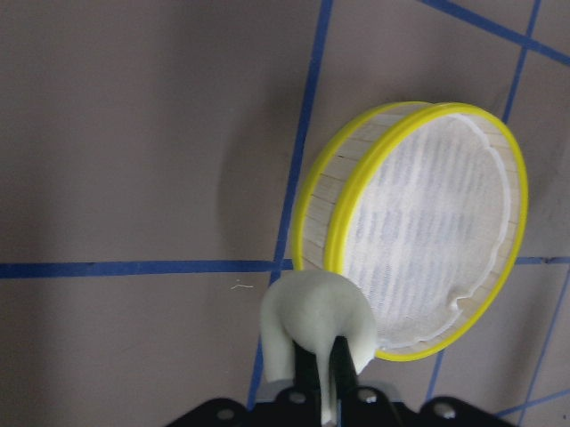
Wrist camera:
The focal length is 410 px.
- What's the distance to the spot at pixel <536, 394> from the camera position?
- 63.8 cm
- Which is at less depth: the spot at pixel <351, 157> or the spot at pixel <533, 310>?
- The spot at pixel <351, 157>
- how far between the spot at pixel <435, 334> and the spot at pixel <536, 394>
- 39.2 cm
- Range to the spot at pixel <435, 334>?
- 38.6 cm
